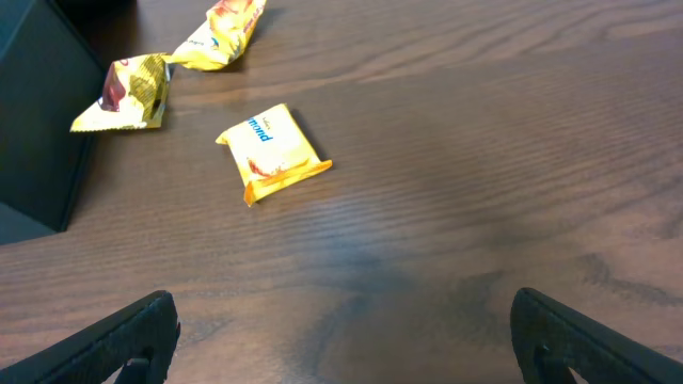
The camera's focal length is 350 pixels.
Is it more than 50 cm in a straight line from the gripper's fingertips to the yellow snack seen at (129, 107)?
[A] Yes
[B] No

B

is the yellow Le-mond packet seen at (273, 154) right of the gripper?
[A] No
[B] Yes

A

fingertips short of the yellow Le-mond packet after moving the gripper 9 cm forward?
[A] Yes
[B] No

A

